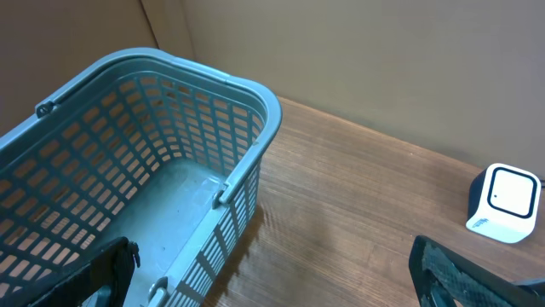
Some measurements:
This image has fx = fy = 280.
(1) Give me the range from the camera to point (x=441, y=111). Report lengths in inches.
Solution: 23.3 inches
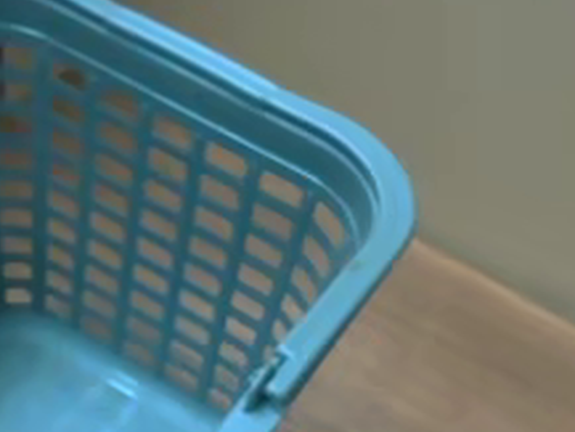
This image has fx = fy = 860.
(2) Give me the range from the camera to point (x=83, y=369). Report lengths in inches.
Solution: 24.2 inches
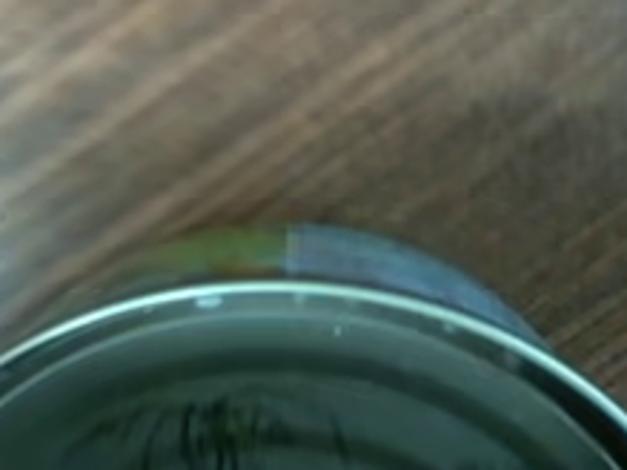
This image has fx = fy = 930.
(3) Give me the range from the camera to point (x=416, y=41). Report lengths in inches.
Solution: 4.1 inches
